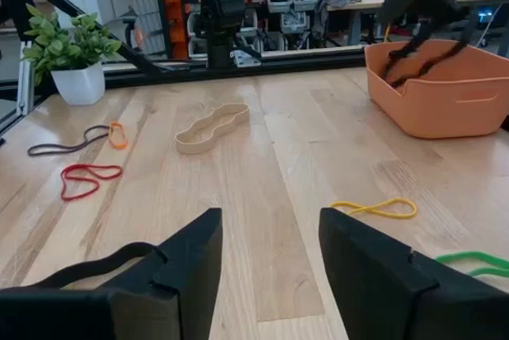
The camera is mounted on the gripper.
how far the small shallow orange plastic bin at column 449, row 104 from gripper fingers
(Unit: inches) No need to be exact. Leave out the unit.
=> 14
